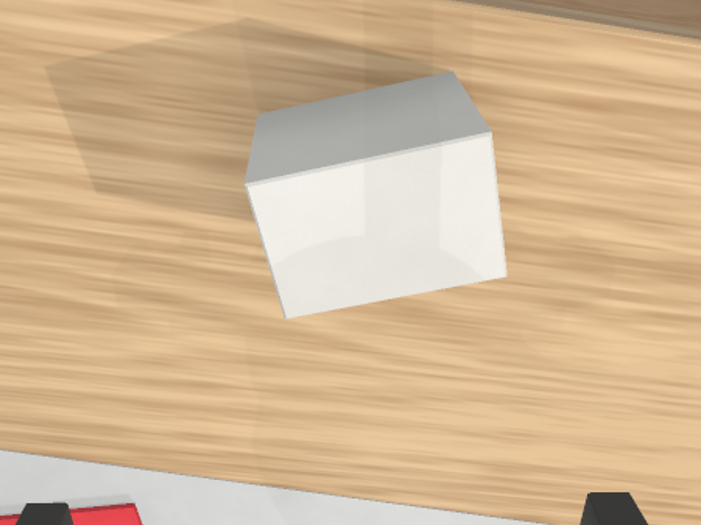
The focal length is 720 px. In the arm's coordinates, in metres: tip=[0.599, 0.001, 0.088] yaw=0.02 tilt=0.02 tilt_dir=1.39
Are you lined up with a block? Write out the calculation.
Block: at (376, 195)
Going straight down, the gripper lands at: (320, 218)
Offset right in the image ≈ 0.017 m
Offset up in the image ≈ 0.008 m
Image right, in the arm's axes = (cos(yaw), sin(yaw)) = (cos(0.02), sin(0.02)) = (1.000, 0.020)
Image up, in the arm's axes = (-sin(yaw), cos(yaw)) = (-0.020, 1.000)
Move = offset right * image right + offset up * image up = 0.017 * (1.000, 0.020) + 0.008 * (-0.020, 1.000) = (0.017, 0.008) m
Target = tip + move = (0.599, 0.001) + (0.017, 0.008) = (0.616, 0.009) m
Length of the move = sqrt(0.017^2 + 0.008^2) = 0.019 m
Lined up (within 0.02 m)? 0.019 < 0.02, so yes
